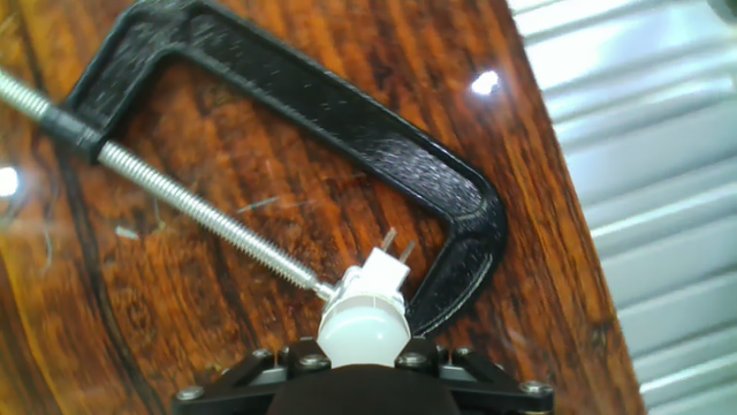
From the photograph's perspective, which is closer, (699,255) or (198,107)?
(198,107)

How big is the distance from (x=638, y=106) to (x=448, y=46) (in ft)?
0.473

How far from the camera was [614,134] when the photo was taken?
1.229ft

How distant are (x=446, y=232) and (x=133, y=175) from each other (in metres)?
0.210

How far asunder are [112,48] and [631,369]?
42.0 centimetres

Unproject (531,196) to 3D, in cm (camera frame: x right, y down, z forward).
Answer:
(11.3, -0.4, 37.0)

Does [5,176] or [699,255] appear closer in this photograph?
[5,176]

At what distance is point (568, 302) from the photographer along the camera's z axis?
0.375 metres

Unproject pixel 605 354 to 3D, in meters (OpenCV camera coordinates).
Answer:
(0.169, 0.110, 0.379)

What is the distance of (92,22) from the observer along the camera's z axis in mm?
345

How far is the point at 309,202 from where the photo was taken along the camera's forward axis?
0.359m

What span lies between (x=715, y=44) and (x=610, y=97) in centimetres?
8.9

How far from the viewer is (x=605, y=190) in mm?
375

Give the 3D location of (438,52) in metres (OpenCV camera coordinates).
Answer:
(0.046, -0.104, 0.362)

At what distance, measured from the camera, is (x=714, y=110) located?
0.380 m

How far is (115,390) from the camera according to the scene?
355mm

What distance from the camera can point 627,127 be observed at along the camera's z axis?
37.5cm

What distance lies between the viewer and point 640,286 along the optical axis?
38.0 cm

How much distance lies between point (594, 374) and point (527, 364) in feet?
0.165

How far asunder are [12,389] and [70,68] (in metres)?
0.217

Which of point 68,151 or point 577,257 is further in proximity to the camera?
point 577,257
